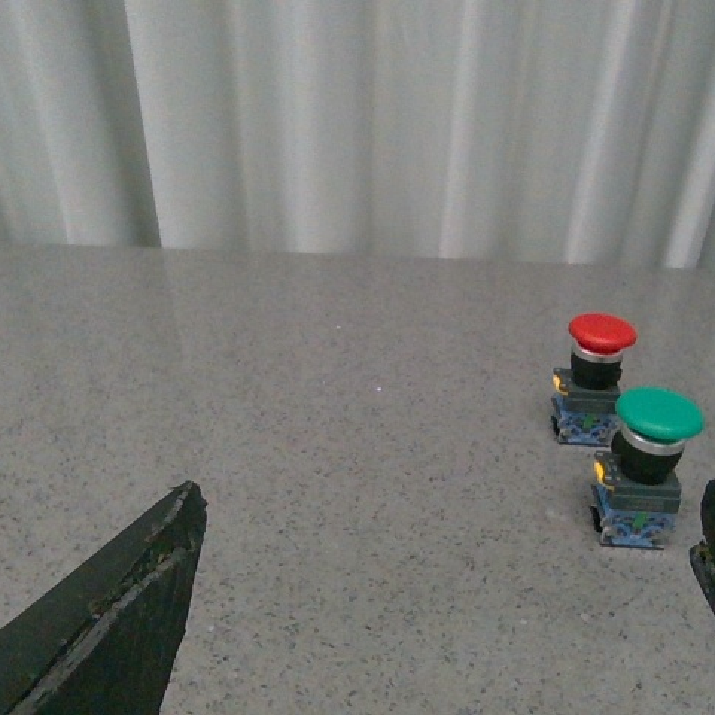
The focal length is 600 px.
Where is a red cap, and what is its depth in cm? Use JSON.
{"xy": [604, 334], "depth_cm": 33.9}
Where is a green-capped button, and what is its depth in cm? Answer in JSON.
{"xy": [656, 413], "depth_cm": 26.6}
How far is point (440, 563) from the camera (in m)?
0.29
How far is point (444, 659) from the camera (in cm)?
24.1
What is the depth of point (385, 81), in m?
0.62
